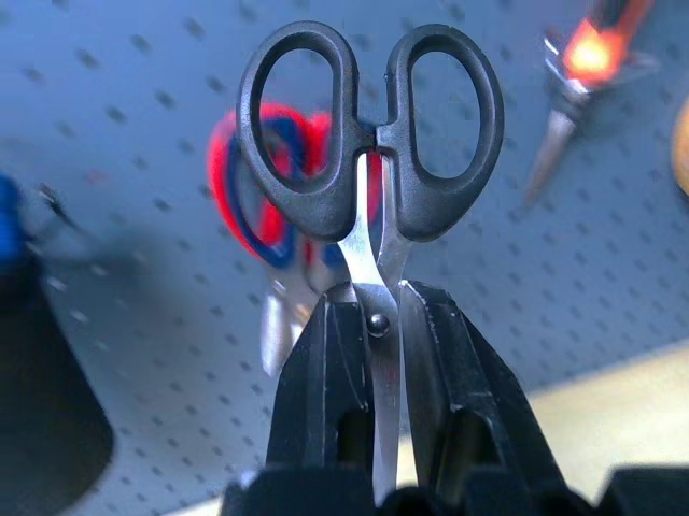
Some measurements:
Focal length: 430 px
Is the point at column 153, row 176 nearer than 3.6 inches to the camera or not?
No

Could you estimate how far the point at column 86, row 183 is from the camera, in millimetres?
218 millimetres

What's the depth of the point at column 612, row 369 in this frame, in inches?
14.4 inches

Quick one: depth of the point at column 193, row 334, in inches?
10.7 inches

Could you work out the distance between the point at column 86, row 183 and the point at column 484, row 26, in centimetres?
21.6 centimetres

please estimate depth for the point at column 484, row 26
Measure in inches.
8.0 inches

